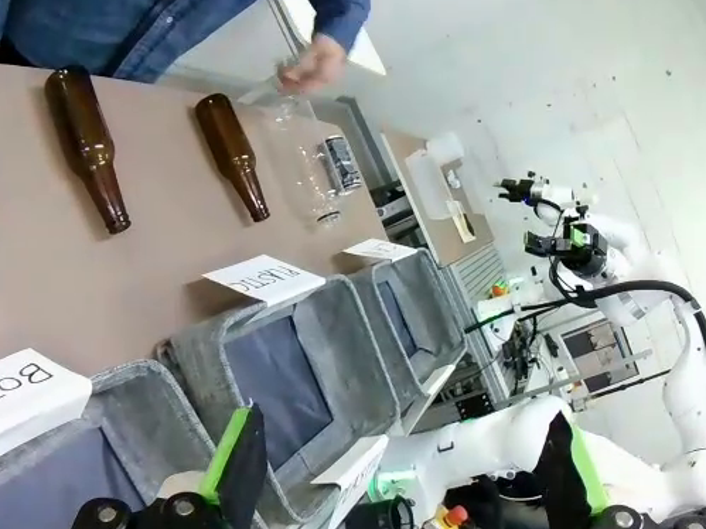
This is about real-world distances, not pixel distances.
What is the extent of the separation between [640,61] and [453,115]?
1519mm

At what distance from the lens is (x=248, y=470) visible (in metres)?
0.118

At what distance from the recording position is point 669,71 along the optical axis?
3091 mm

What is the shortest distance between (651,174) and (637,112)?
1.552 ft

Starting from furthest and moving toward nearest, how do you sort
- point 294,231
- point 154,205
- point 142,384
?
point 294,231 > point 154,205 > point 142,384

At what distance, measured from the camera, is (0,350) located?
319 millimetres

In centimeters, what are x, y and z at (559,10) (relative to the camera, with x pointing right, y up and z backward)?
(152.5, 197.0, -335.2)

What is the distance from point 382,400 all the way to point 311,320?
0.447ft

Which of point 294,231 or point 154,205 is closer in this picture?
point 154,205

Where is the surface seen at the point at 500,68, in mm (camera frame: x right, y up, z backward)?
(1100, 1521, -3620)

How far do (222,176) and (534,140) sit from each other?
3.411 m

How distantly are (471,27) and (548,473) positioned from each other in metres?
4.142

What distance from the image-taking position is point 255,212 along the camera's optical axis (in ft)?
2.126

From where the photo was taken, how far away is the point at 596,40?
3286mm

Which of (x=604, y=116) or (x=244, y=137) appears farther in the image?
(x=604, y=116)

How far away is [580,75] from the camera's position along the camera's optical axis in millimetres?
3384

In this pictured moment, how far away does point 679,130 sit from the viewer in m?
3.122

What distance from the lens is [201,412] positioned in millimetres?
427

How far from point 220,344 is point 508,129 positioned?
3650mm

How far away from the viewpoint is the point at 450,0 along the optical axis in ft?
10.856

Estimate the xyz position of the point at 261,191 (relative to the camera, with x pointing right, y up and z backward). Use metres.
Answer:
(-0.120, 0.096, -0.655)

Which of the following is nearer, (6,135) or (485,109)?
(6,135)

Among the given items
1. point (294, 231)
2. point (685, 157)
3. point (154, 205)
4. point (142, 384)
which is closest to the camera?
point (142, 384)
